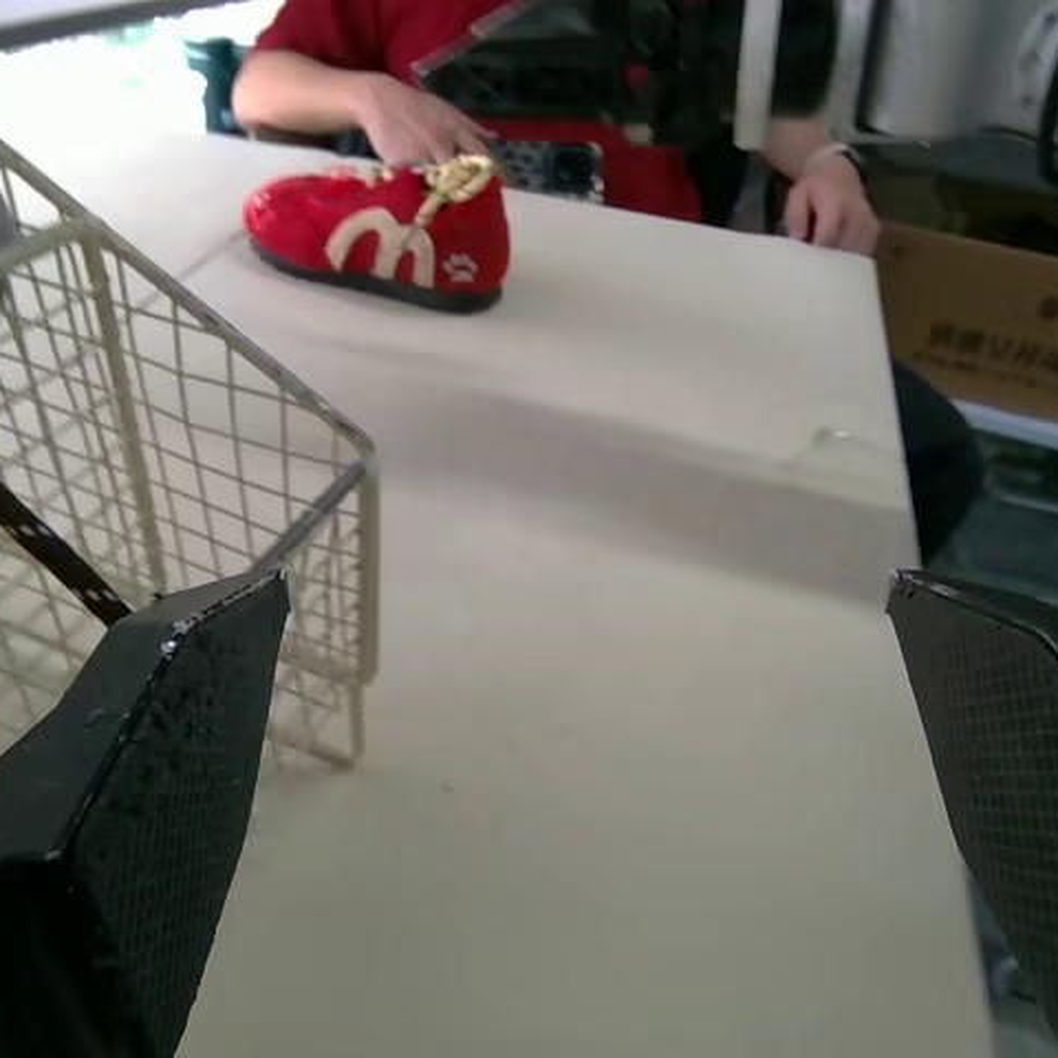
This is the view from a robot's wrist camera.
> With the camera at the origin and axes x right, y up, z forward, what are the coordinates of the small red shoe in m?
(-0.047, 0.149, 0.445)
